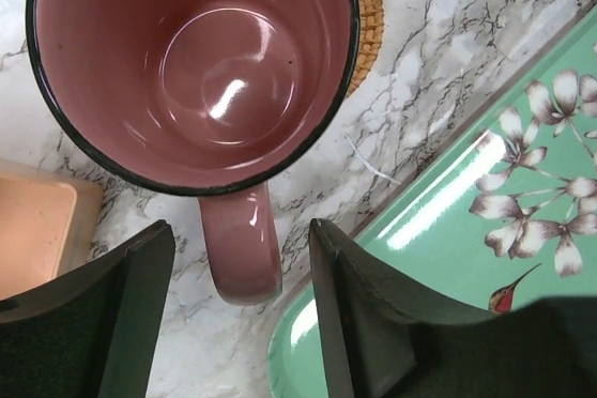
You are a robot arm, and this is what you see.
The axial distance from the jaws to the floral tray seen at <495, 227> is 4.7 centimeters.
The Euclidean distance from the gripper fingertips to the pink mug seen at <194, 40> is 6.7 centimeters.
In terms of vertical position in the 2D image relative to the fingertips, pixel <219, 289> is further down.
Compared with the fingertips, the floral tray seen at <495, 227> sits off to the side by 14.1 centimeters right.
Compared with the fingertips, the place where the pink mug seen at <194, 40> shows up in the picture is higher.
